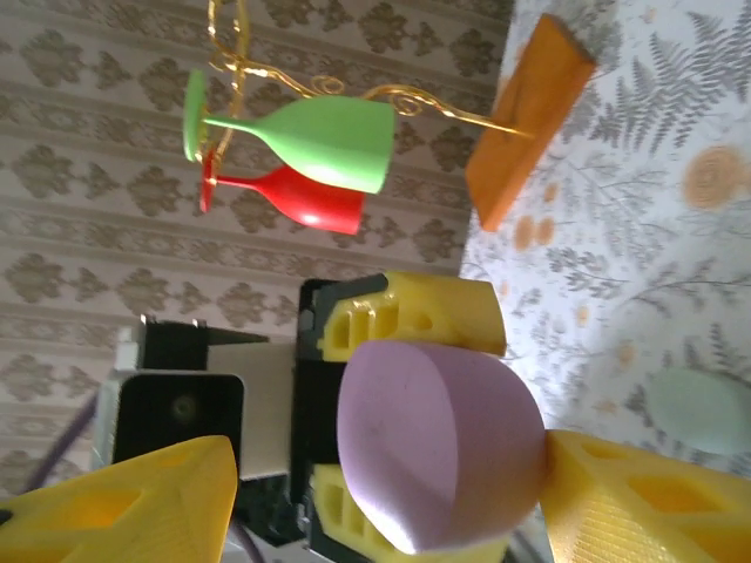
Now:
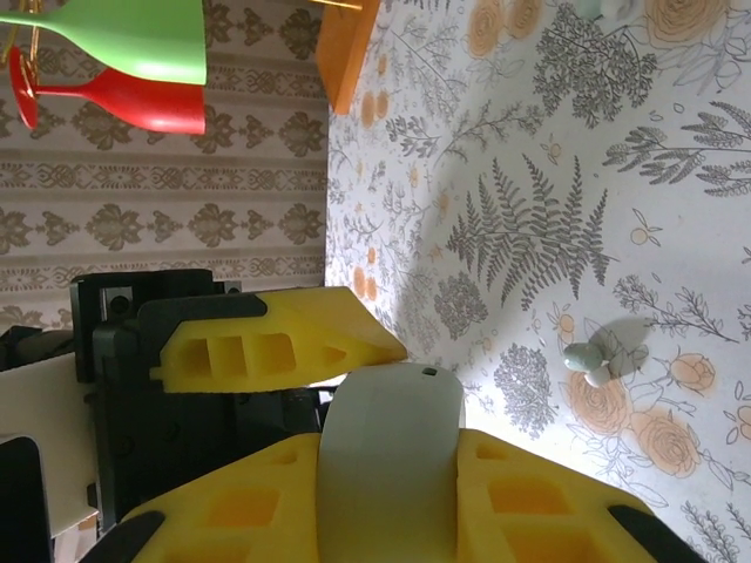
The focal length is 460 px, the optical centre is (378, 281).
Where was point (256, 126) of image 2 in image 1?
[391, 227]
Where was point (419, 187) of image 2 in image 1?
[589, 328]
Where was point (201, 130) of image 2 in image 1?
[352, 231]
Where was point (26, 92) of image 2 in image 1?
[209, 180]
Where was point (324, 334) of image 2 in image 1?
moved
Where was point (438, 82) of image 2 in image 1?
[631, 224]
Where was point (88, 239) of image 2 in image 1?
[216, 313]
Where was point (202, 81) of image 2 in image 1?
[374, 190]
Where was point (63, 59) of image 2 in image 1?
[237, 151]
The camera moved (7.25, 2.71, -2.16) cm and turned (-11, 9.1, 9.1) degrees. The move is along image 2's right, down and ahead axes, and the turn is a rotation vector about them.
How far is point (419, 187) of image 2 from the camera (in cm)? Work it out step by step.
Match in image 1: (589, 328)
Lens distortion: small
Without the rotation = (589, 328) rotated by (11, -9.1, -9.1) degrees = (504, 213)
Parallax in x = 504 - 419 = 85 px
Pixels from centre = 504 - 378 = 126 px
Depth = (focal length × move right - pixels from centre × move ahead) / parallax = (460 × 7.25 - 126 × (-2.16)) / 85 = (3335 - (-272.16)) / 85 = 3607.16 / 85 = 42.4 cm
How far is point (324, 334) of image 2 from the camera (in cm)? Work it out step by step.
Match in image 1: it moved, so can't triangulate
Depth by eye ≈ 11.4 cm
